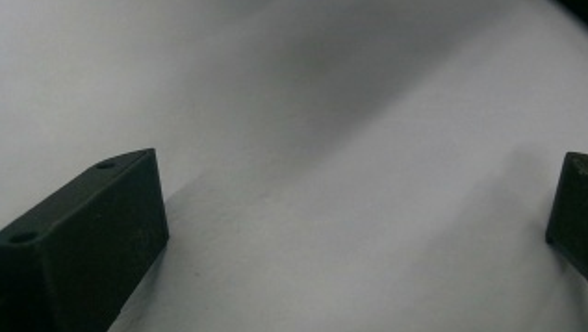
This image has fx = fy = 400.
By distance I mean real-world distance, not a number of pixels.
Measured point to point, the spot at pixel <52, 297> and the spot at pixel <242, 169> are 54 millimetres apart.
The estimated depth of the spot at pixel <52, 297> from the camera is 59 millimetres.
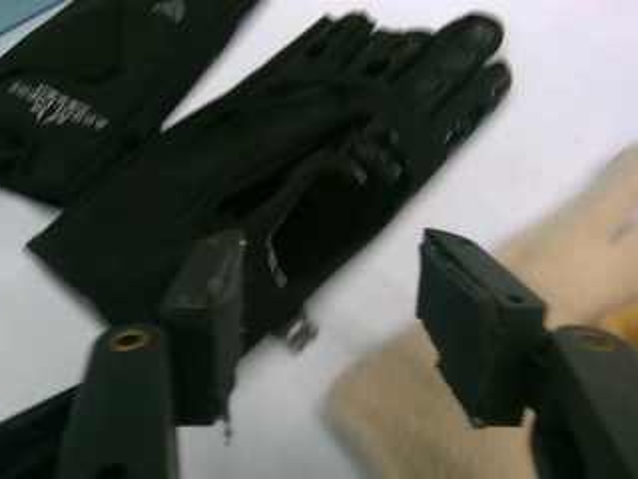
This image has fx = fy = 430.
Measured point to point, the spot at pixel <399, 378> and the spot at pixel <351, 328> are 31 millimetres apart.
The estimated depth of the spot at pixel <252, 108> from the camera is 185 millimetres.
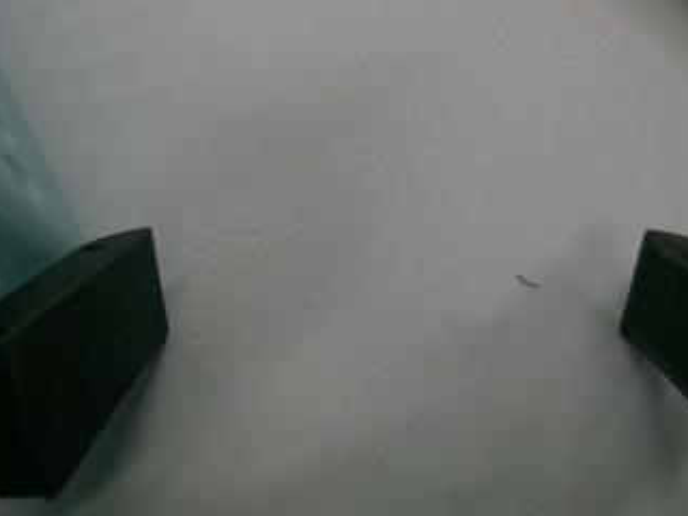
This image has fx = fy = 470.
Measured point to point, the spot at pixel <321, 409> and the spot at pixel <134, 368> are 34 millimetres apart.
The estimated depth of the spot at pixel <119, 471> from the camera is 86 millimetres.
